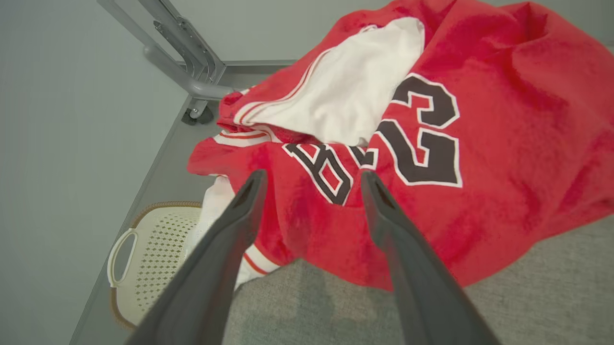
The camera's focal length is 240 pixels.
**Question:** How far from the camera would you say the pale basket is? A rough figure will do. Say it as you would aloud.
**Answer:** twenty inches

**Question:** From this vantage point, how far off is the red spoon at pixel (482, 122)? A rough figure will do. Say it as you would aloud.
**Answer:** not in this picture

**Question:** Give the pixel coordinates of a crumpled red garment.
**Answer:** (503, 157)

